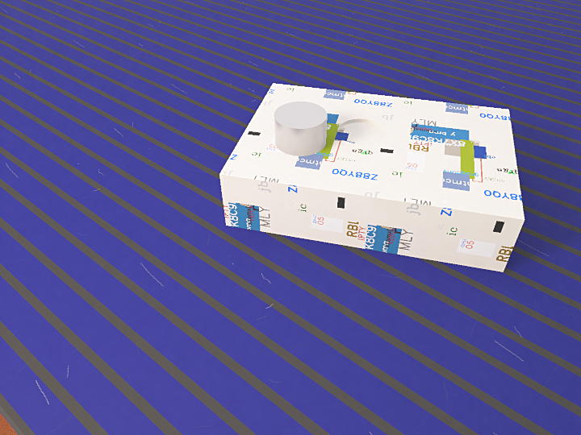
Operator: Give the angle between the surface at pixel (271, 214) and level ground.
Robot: 90 deg
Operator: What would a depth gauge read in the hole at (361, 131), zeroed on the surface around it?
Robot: 3 mm
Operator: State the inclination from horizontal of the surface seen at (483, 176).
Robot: 0 deg
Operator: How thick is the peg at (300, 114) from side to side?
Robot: 38 mm
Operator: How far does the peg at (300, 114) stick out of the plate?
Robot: 23 mm
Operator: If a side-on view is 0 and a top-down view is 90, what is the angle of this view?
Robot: 42 deg
